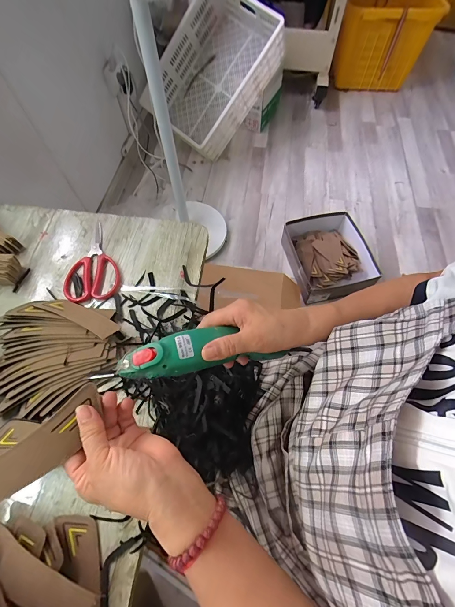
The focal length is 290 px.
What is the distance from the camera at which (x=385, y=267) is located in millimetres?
1184

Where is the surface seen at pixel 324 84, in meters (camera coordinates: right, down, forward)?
(0.576, -1.294, 1.680)

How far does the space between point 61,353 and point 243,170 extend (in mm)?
1403

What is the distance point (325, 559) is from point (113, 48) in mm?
1693

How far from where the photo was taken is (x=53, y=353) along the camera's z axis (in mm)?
459

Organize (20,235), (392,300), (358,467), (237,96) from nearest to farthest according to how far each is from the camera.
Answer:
(358,467), (392,300), (20,235), (237,96)

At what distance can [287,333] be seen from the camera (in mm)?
312

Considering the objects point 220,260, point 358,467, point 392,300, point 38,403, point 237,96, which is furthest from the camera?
point 237,96

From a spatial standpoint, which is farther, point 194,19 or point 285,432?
point 194,19

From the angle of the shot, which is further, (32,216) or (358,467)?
(32,216)

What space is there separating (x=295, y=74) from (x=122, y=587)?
2298 millimetres

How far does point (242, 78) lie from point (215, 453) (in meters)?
1.78

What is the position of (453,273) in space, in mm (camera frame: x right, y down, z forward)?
(201, -27, 251)

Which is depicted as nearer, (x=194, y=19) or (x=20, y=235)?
(x=20, y=235)

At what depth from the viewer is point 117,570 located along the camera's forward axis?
1.147ft

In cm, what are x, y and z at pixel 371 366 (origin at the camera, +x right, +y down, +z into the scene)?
(12.6, 5.6, 25.0)

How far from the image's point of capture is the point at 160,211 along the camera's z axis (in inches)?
51.03

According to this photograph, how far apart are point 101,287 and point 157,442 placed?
0.34 metres

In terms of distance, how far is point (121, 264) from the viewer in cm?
56.7

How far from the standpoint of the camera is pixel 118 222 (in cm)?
61.9

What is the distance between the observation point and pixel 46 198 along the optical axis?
110.0 cm

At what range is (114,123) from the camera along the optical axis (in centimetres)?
144.2

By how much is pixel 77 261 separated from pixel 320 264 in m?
0.85
